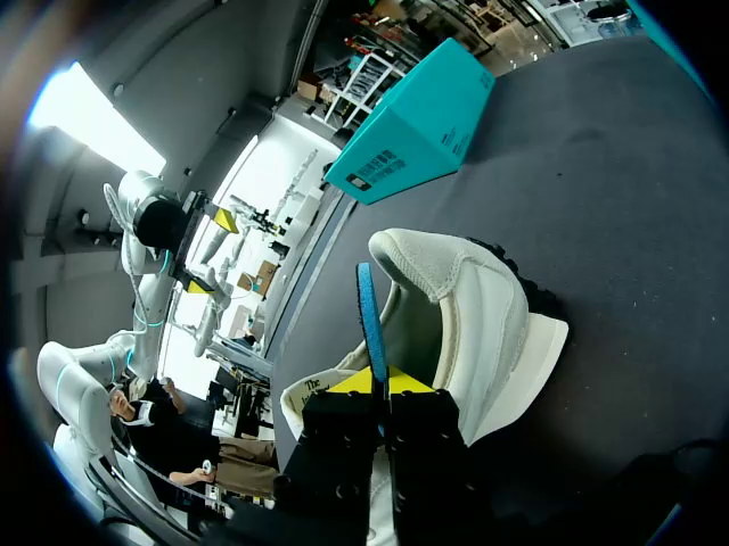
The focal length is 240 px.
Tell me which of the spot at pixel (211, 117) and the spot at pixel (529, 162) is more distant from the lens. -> spot at pixel (211, 117)
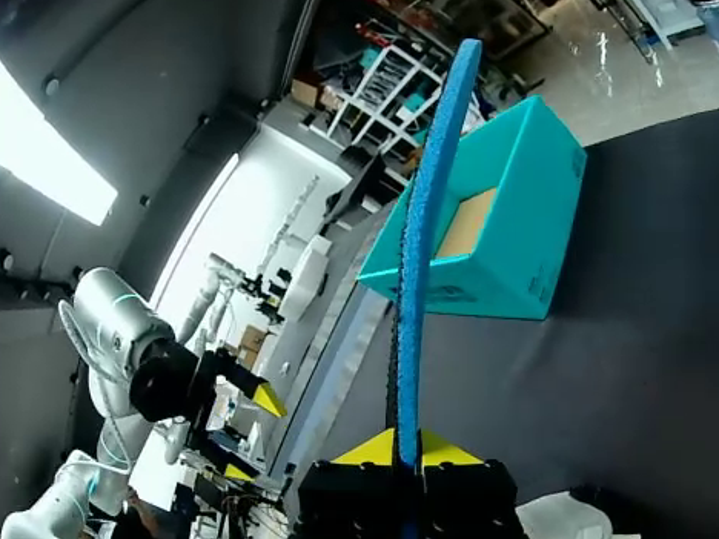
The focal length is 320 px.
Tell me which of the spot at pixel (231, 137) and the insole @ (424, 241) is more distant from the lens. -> spot at pixel (231, 137)
